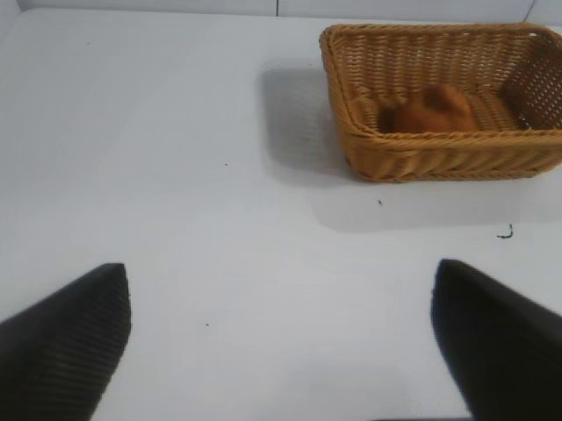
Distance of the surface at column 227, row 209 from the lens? approximately 17.6 inches
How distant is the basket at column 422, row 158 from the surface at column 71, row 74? approximately 17.1 inches
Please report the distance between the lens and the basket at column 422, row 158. approximately 16.8 inches
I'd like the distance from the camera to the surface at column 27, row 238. approximately 16.3 inches
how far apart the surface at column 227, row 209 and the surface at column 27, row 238 approximately 7.2 inches
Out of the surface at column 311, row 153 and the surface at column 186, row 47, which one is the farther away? the surface at column 186, row 47
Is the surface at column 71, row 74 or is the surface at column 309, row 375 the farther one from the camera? the surface at column 71, row 74
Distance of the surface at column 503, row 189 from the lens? approximately 19.1 inches
